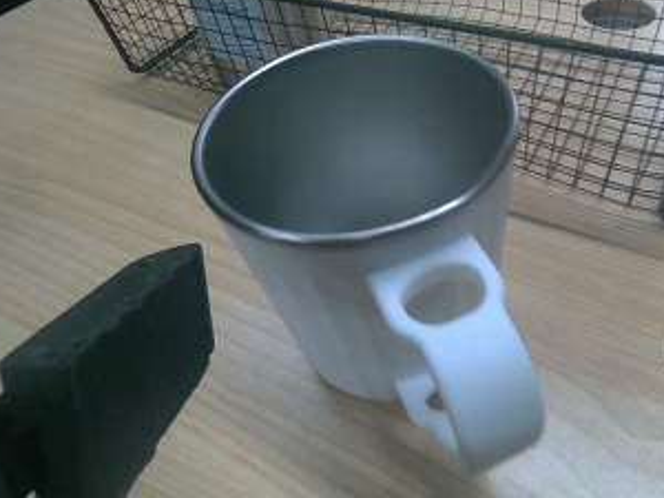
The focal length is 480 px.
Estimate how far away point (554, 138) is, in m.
0.261
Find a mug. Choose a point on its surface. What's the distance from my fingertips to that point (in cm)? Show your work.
Where the fingertips would meet: at (435, 269), depth ≈ 11.2 cm
Mug: at (361, 200), depth ≈ 18.5 cm
Forward = object depth - fingertip depth = 18.5 - 11.2 = 7.3 cm
Right of the fingertips ≈ -2.2 cm
Down from the fingertips ≈ -2.1 cm
Distance = √(forward² + right² + down²) = √(7.3² + (-2.2)² + (-2.1)²) = 7.9 cm
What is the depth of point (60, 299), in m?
0.228
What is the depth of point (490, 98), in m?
0.135
